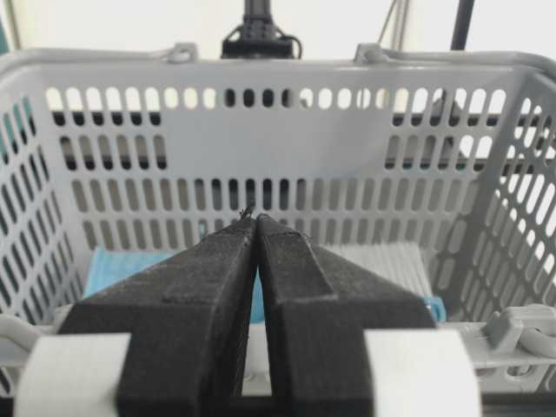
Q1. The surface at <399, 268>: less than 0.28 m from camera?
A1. no

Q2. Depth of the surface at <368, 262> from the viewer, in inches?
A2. 19.5

